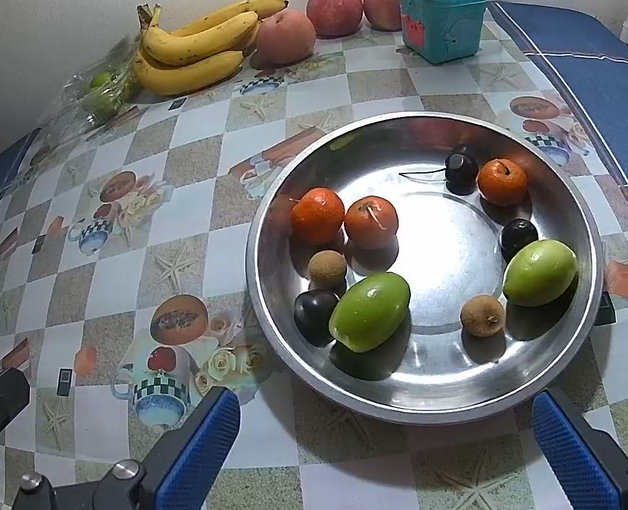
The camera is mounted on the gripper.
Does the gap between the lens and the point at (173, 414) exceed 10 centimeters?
Yes
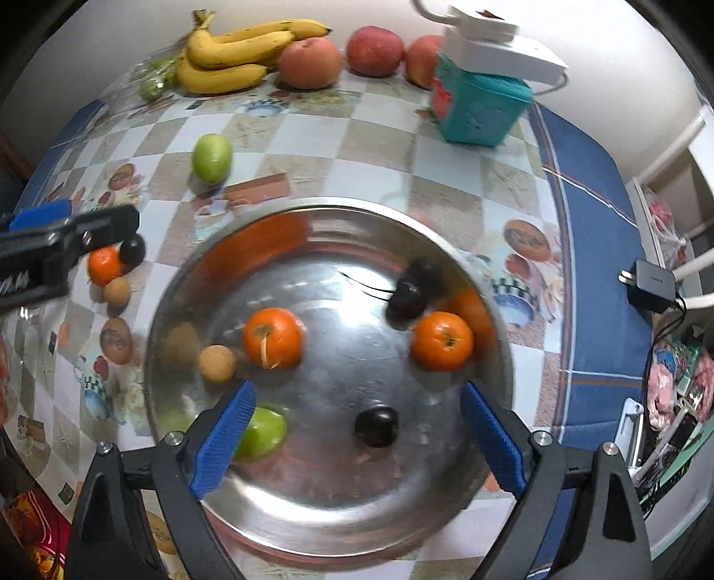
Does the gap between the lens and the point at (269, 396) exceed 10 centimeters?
Yes
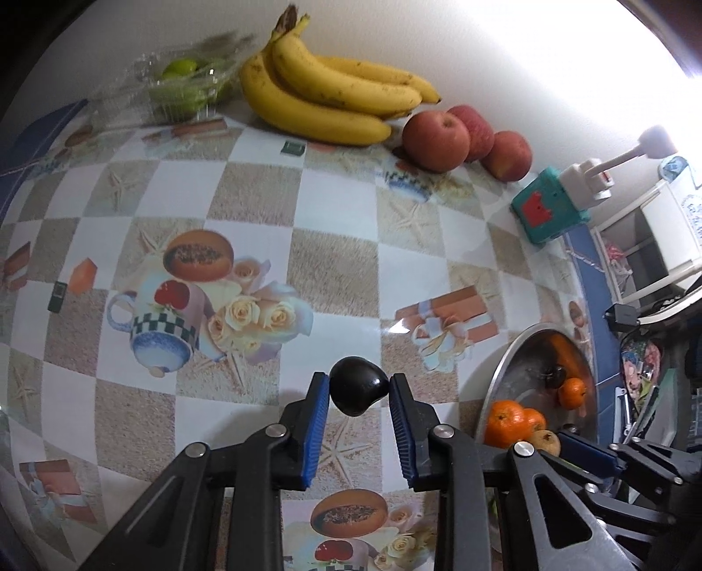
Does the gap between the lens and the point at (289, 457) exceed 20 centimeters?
No
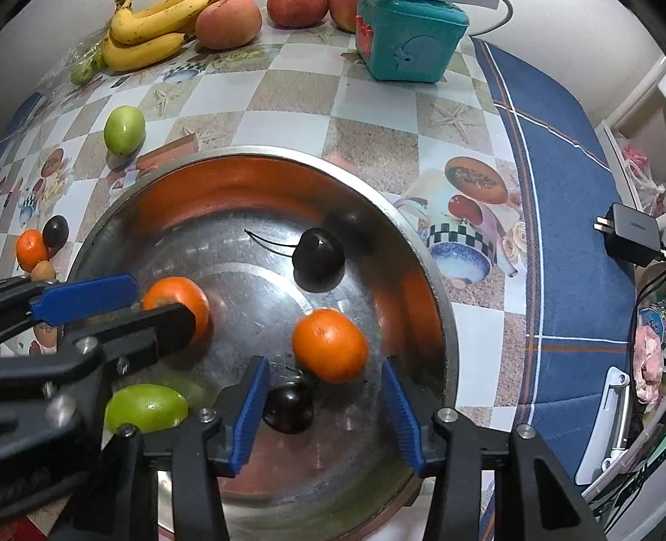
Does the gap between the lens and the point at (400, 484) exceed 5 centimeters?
Yes
